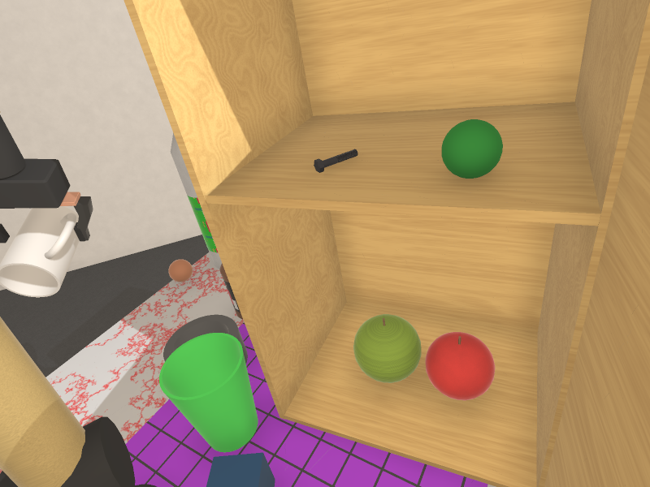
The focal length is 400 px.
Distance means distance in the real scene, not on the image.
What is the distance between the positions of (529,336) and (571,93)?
0.294 meters

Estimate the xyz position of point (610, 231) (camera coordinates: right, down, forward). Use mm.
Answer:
(143, -6, 198)

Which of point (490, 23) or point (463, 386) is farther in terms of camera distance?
point (463, 386)

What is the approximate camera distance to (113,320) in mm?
2168

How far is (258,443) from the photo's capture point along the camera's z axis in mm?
447

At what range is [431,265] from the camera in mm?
511

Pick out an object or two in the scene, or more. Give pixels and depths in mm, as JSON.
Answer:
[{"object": "ball", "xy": [180, 270], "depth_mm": 726}, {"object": "bolt", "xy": [333, 161], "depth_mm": 313}, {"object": "cup", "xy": [218, 407], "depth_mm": 392}, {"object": "mug", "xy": [41, 252], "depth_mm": 505}]

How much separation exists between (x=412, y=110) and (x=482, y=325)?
11.71 inches

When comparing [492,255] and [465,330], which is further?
[465,330]

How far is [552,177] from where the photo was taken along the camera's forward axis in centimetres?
24.3

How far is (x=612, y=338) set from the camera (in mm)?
195

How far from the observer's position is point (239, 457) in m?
0.383

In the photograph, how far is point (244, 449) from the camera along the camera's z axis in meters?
0.444

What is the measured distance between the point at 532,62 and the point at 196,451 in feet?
1.722

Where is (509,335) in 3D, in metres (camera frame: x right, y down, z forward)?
(0.235, 0.118, 0.506)

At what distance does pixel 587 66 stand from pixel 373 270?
0.335 metres

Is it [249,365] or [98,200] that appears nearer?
[249,365]

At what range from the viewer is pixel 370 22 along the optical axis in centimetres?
38.3
